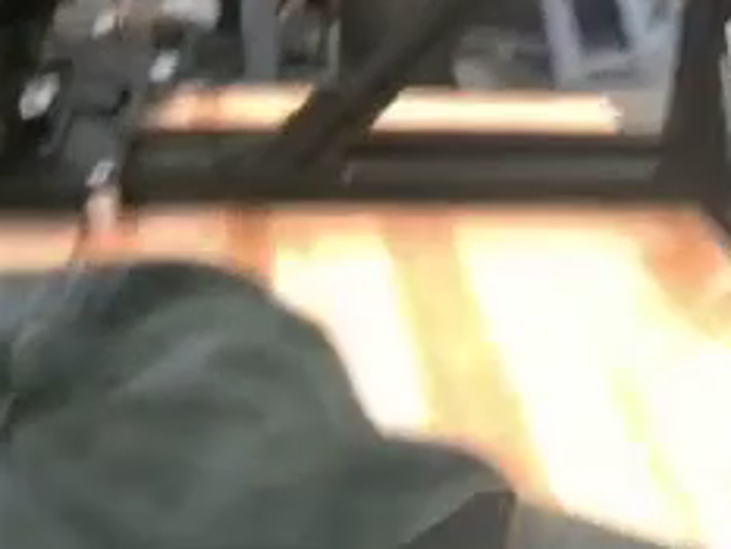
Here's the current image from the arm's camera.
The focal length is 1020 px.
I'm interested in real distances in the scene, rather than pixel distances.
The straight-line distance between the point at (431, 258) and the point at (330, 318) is 75 millimetres.
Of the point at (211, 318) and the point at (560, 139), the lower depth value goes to the point at (211, 318).
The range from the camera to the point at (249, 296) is 297 millimetres.
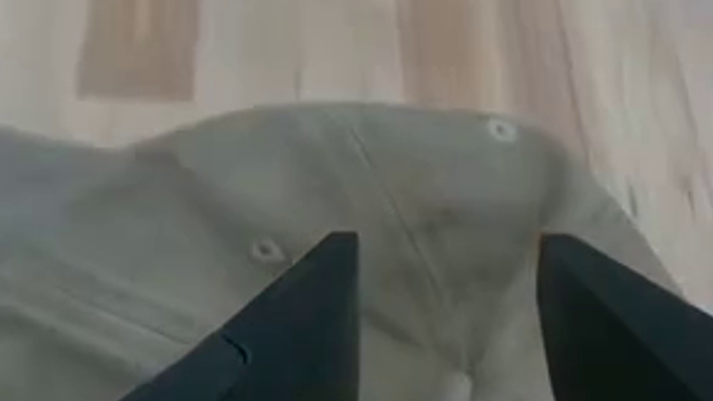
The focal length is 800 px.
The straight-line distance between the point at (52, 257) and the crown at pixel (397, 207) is 79 millimetres.
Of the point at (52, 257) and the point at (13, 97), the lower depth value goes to the point at (52, 257).
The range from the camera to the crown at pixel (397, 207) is 192 millimetres.
